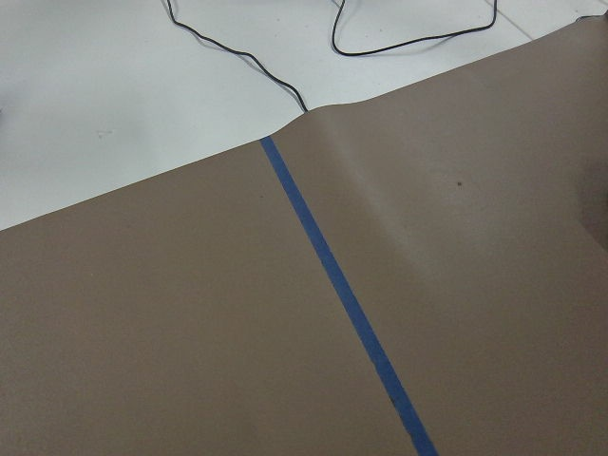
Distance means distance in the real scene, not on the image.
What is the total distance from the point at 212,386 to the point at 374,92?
0.42 m

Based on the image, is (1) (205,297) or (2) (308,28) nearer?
(1) (205,297)

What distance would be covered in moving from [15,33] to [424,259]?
733 millimetres

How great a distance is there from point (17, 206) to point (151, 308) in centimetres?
30.3

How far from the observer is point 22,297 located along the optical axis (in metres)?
0.32

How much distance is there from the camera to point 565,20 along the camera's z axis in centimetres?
61.1

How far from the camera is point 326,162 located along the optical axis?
0.36 metres

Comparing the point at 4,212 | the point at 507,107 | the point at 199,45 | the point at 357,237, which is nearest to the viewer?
the point at 357,237

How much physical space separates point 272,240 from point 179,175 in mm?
105

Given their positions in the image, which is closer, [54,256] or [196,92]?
[54,256]

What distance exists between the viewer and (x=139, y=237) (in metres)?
0.34

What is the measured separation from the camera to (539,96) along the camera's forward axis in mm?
388

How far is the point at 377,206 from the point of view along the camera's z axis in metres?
0.34

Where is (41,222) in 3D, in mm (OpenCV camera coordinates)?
(-212, -6, 356)

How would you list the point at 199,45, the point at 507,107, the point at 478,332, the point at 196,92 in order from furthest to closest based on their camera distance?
the point at 199,45 → the point at 196,92 → the point at 507,107 → the point at 478,332

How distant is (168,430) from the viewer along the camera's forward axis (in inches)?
10.51

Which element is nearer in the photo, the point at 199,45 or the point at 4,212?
the point at 4,212

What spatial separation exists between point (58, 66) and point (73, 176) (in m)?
0.23

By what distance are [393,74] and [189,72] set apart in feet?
0.90

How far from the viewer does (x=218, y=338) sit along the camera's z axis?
0.29m

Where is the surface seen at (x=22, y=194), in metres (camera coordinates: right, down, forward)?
(-0.327, -0.042, 0.510)

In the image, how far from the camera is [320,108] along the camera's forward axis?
15.34 inches

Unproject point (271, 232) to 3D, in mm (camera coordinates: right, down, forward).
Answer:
(-25, 1, 335)
